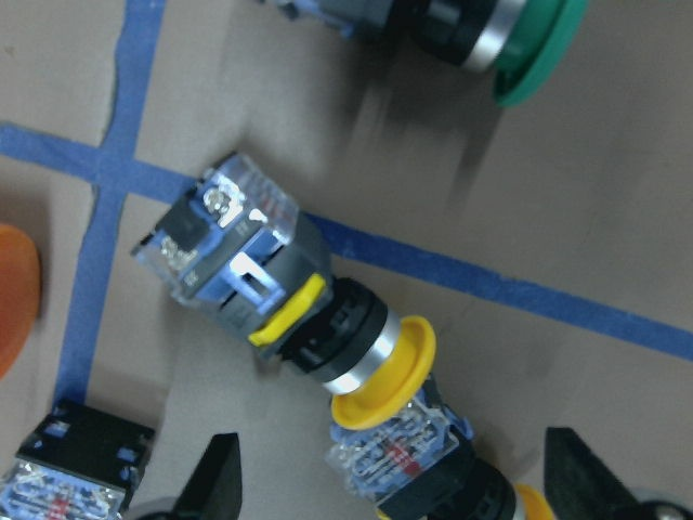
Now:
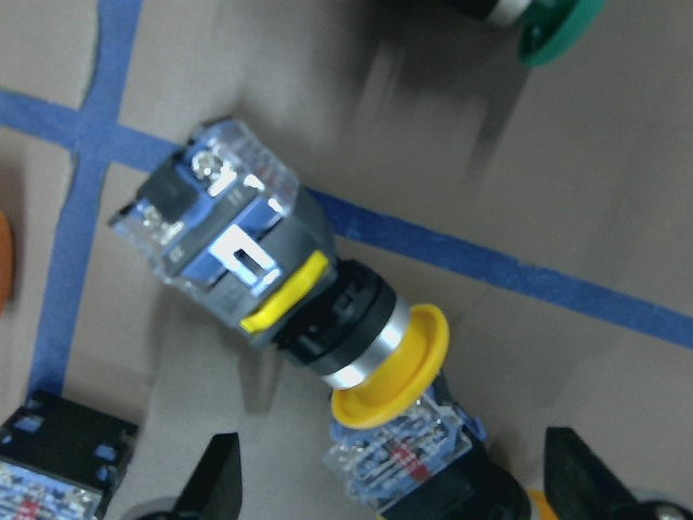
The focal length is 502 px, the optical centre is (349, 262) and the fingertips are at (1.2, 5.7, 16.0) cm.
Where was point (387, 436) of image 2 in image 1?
[382, 436]
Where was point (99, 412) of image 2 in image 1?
[118, 418]
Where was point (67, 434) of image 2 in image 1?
[91, 439]
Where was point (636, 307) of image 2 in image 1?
[610, 315]
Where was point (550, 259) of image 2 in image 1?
[530, 272]
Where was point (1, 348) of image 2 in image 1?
[30, 361]
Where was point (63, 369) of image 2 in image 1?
[86, 380]
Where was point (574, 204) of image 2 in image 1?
[549, 223]
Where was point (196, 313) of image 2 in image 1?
[208, 327]
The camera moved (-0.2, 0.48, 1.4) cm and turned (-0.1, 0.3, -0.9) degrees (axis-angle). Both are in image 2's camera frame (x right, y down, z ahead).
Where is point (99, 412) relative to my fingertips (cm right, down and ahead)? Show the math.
Same point in image 1: (118, 418)
Lens distortion: small
With the camera's turn undone = (118, 418) rotated by (0.1, -0.3, 0.9) degrees = (113, 414)
Parallax in x = 113 - 99 = 14 px
Pixels from centre = 113 - 349 = -236 px
Depth = (focal length * move right - pixels from centre * move ahead) / parallax = (502 * (-0.2) - (-236) * 1.4) / 14 = (-100.4 - (-330.4)) / 14 = 230 / 14 = 16.4 cm
Right of the camera = (x - centre x) * depth / focal length = (99 - 349) * 16.4 / 502 = -8.2 cm
Down from the camera = (y - centre y) * depth / focal length = (412 - 262) * 16.4 / 502 = 4.9 cm
From the fingertips = (right, down, depth) - fingertips = (-8.2, 4.9, 16.4) - (1.2, 5.7, 16.0) = (-9.4, -0.8, 0.4) cm
Between the fingers? no
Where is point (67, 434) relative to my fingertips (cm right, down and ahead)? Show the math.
Same point in image 1: (91, 439)
Lens distortion: small
With the camera's turn undone = (91, 439) rotated by (0.1, -0.3, 0.9) degrees = (85, 434)
Parallax in x = 85 - 67 = 18 px
Pixels from centre = 85 - 349 = -264 px
Depth = (focal length * move right - pixels from centre * move ahead) / parallax = (502 * (-0.2) - (-264) * 1.4) / 18 = (-100.4 - (-369.6)) / 18 = 269.2 / 18 = 15.0 cm
Right of the camera = (x - centre x) * depth / focal length = (67 - 349) * 15.0 / 502 = -8.4 cm
Down from the camera = (y - centre y) * depth / focal length = (434 - 262) * 15.0 / 502 = 5.1 cm
From the fingertips = (right, down, depth) - fingertips = (-8.4, 5.1, 15.0) - (1.2, 5.7, 16.0) = (-9.6, -0.6, -1.0) cm
Between the fingers? no
